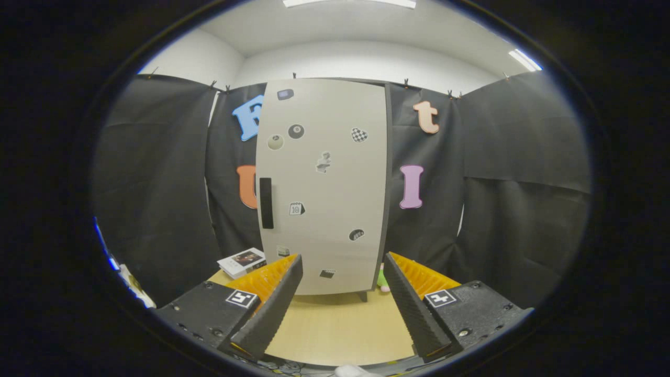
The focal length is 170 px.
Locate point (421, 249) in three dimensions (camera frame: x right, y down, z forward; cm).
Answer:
(58.9, 49.0, 105.3)

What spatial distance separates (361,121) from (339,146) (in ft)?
0.335

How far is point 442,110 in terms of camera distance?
37.18 inches

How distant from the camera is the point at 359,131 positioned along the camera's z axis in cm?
41.8

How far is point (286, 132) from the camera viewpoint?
0.386 m

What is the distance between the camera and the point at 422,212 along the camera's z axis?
1028 mm

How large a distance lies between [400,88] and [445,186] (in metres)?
0.875

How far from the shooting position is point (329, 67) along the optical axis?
3.138 ft

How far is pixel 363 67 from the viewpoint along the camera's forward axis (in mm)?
949

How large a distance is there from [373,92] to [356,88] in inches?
2.11

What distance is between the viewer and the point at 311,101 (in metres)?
0.383

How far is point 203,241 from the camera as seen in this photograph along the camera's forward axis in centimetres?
85.8

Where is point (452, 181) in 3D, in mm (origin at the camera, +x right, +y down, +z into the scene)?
(794, -75, 995)

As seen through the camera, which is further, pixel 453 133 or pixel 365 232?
pixel 453 133

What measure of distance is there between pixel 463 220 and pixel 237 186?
165.7cm

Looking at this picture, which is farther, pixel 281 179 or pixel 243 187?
pixel 243 187

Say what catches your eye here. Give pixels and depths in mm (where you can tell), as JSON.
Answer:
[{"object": "wooden table", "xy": [335, 324]}, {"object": "shoe cabinet", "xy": [324, 183], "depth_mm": 423}, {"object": "dark vertical handle", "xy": [266, 202]}, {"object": "flat white box", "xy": [242, 262], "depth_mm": 636}]
